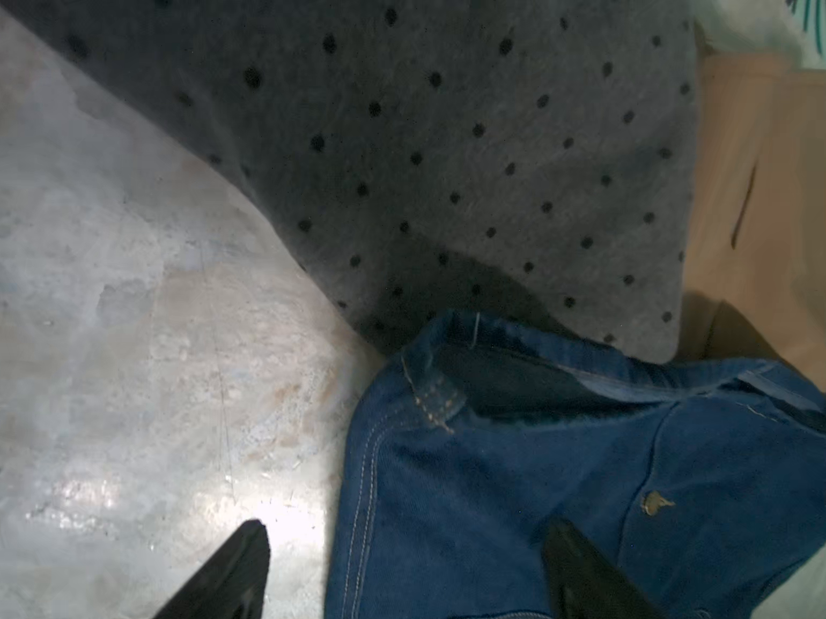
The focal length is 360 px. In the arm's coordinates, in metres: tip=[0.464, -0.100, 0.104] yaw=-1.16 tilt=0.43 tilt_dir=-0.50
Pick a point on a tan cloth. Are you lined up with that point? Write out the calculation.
Tan cloth: pixel (793, 224)
Going straight down, the gripper lands at: (344, 391)
Offset right in the image ≈ 0.271 m
Offset up in the image ≈ 0.078 m
Image right, in the arm's axes = (cos(yaw), sin(yaw)) = (cos(-1.16), sin(-1.16)) = (0.399, -0.917)
Image up, in the arm's axes = (-sin(yaw), cos(yaw)) = (0.917, 0.399)
Move = offset right * image right + offset up * image up = 0.271 * (0.399, -0.917) + 0.078 * (0.917, 0.399) = (0.180, -0.217) m
Goal = tip + move = (0.464, -0.100) + (0.180, -0.217) = (0.644, -0.317) m
Distance to move = sqrt(0.180^2 + (-0.217)^2) = 0.282 m
Lined up (within 0.02 m)? 0.282 >= 0.02, so no
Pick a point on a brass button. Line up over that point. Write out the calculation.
Brass button: pixel (653, 503)
Going straight down, the gripper lands at: (344, 391)
Offset right in the image ≈ 0.217 m
Offset up in the image ≈ -0.105 m
Image right, in the arm's axes = (cos(yaw), sin(yaw)) = (cos(-1.16), sin(-1.16)) = (0.399, -0.917)
Image up, in the arm's axes = (-sin(yaw), cos(yaw)) = (0.917, 0.399)
Move = offset right * image right + offset up * image up = 0.217 * (0.399, -0.917) + (-0.105) * (0.917, 0.399) = (-0.010, -0.241) m
Goal = tip + move = (0.464, -0.100) + (-0.010, -0.241) = (0.454, -0.341) m
Distance to move = sqrt((-0.010)^2 + (-0.241)^2) = 0.241 m
Already lined up (within 0.02 m)? 0.241 >= 0.02, so no
